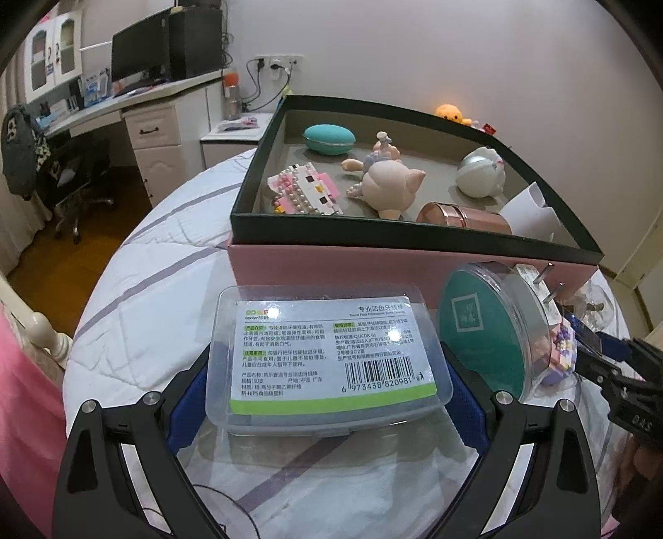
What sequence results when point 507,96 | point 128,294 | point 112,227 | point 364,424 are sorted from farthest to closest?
point 112,227 > point 507,96 > point 128,294 > point 364,424

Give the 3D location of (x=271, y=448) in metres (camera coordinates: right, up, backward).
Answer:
(-0.022, -0.071, -0.084)

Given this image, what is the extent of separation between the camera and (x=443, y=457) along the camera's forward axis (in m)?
0.083

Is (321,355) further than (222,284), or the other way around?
(222,284)

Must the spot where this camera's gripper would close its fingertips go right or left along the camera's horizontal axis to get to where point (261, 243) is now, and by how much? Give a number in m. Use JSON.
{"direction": "left", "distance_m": 0.025}

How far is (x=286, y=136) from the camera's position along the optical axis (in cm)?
25.4

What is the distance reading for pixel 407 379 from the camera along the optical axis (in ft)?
0.259

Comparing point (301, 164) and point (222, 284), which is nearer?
point (222, 284)

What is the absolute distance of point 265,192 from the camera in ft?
0.462

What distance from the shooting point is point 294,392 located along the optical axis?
0.242 ft

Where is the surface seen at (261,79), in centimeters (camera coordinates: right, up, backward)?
(-32.2, 98.2, -99.5)

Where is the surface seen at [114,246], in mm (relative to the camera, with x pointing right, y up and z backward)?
(-1135, 143, -1030)

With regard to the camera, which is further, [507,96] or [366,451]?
[507,96]

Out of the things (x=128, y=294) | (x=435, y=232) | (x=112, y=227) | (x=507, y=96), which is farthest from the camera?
(x=112, y=227)

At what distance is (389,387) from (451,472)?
63 mm

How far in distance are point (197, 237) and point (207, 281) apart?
0.041 metres

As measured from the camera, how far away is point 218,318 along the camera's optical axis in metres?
0.090

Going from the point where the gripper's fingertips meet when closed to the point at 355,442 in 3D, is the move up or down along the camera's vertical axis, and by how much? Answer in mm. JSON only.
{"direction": "down", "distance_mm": 36}

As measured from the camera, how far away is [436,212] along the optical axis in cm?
12.7

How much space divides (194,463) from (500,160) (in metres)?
0.335

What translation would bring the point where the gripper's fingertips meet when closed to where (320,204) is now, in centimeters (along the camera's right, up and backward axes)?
(-0.3, 7.4, -1.4)

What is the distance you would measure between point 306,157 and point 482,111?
4.299 ft

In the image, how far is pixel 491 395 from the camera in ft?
0.216

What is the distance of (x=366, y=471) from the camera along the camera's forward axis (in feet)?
0.264

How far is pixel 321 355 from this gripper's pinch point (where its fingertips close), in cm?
4.9

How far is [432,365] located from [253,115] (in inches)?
54.29
